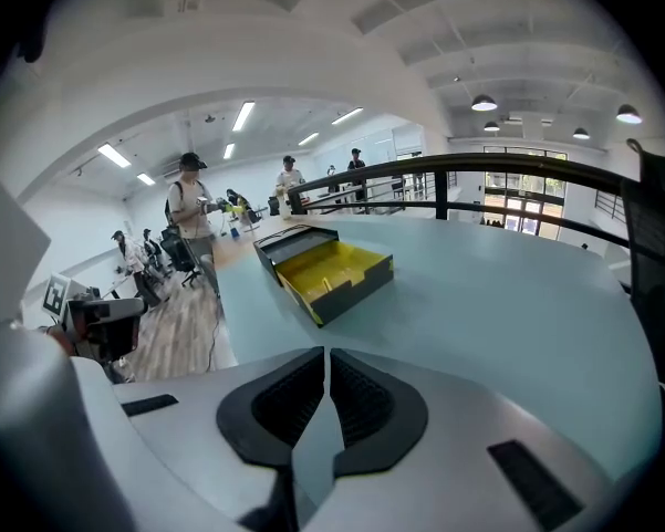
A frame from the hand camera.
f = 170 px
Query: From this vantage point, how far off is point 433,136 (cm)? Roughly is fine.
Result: Around 364 centimeters.
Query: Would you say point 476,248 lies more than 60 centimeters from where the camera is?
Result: Nope.
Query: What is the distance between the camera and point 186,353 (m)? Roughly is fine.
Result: Around 1.27 meters.
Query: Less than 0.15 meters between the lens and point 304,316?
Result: Nope.
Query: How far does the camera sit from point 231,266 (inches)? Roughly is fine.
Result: Around 25 inches.
